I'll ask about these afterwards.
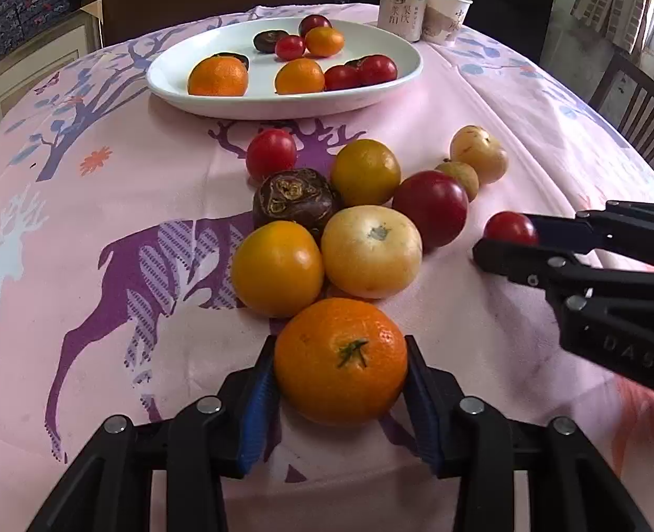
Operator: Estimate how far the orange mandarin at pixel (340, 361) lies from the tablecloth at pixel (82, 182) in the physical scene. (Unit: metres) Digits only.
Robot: 0.224
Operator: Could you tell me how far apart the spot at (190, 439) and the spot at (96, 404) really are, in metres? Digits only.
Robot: 0.086
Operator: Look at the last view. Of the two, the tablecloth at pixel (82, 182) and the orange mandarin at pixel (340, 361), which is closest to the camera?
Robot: orange mandarin
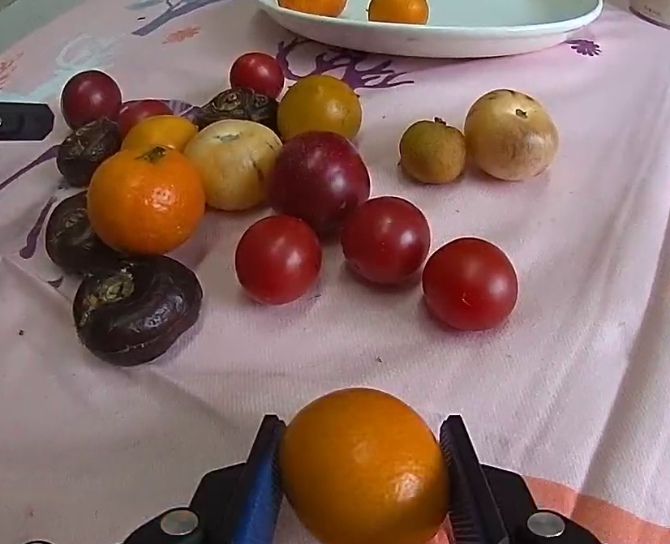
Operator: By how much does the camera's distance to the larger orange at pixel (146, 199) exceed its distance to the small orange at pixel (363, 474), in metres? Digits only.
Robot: 0.070
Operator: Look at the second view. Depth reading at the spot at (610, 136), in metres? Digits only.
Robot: 0.222
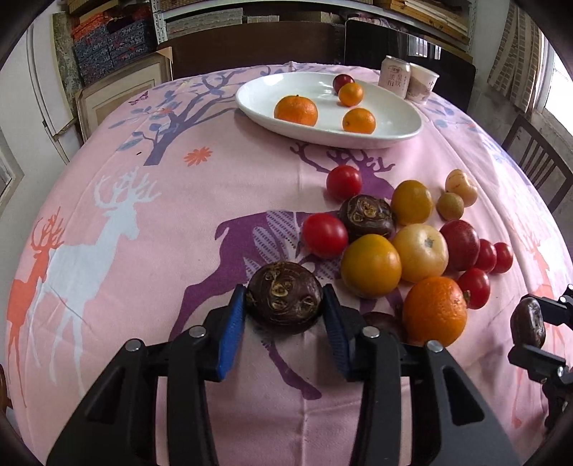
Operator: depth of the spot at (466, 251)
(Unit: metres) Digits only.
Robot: 0.117
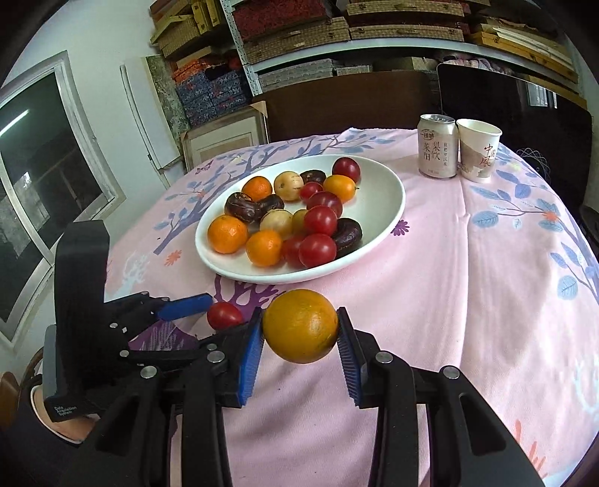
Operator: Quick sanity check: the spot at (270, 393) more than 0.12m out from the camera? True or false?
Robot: True
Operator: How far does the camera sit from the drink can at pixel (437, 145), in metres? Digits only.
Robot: 0.250
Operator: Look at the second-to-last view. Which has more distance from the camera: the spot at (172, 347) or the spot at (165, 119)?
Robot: spot at (165, 119)
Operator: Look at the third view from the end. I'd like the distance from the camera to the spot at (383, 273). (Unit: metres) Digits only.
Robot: 0.164
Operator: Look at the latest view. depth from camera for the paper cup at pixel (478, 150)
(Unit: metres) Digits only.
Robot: 0.218
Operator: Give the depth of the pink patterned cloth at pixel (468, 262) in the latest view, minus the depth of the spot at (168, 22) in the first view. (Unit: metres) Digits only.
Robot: -0.577
